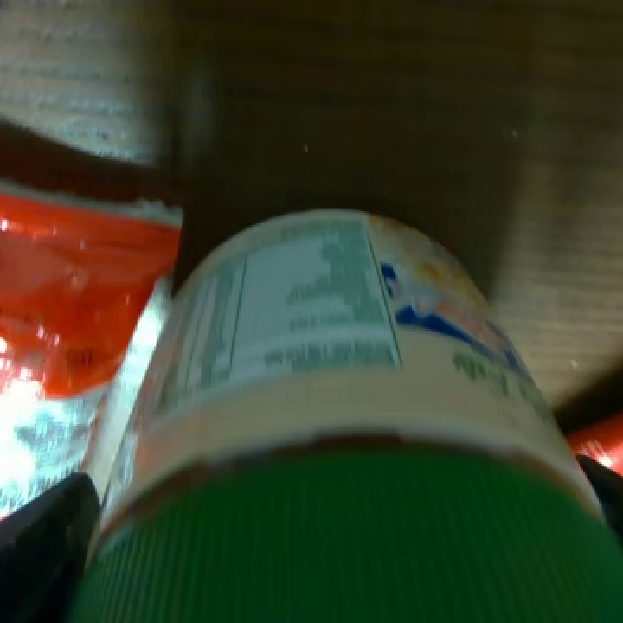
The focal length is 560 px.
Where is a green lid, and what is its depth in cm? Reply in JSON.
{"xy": [409, 535], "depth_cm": 4.8}
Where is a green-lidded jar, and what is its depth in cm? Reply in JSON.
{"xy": [350, 485], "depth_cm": 5.2}
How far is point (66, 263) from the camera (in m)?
0.09
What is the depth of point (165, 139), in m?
0.10
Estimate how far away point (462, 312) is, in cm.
7.8
